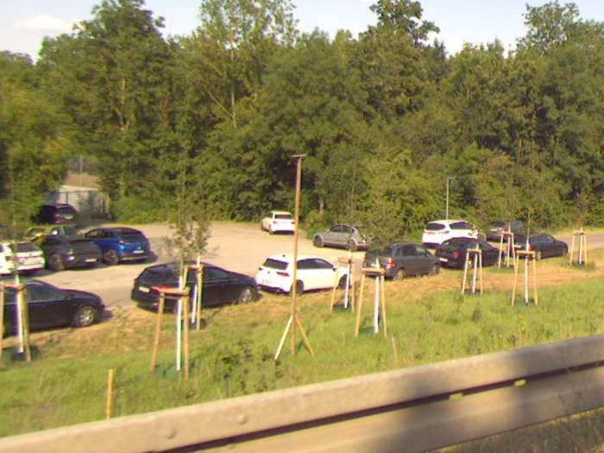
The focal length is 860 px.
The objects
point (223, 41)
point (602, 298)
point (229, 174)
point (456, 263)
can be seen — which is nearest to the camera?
point (602, 298)

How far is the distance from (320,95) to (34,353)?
119 ft

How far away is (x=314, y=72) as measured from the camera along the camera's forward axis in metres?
59.2

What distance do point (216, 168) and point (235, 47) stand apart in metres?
8.91

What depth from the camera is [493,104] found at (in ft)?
195

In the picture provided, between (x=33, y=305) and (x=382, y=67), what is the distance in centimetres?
4321

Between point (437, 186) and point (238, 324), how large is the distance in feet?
91.5

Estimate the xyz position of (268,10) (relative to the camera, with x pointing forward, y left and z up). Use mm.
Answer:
(68036, 2408, 16190)

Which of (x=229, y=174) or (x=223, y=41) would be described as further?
(x=223, y=41)

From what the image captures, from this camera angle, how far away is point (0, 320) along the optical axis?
85.6 ft

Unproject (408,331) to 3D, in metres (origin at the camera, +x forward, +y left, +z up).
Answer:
(22.46, -2.79, -2.65)

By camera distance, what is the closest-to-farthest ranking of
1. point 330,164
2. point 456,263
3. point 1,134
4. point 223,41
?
point 456,263
point 1,134
point 330,164
point 223,41

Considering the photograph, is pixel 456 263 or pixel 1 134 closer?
pixel 456 263

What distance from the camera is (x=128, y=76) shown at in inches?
2472

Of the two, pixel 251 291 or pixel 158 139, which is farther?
pixel 158 139

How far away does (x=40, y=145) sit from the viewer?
181ft

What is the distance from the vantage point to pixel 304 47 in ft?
186

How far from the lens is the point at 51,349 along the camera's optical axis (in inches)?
975

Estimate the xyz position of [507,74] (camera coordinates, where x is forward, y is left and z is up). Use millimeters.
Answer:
(60641, -14894, 10610)

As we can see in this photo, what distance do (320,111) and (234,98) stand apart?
13.0 m

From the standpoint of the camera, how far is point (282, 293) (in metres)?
34.1

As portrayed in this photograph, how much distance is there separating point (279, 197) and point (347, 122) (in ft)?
25.3

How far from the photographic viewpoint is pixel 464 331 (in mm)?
22151
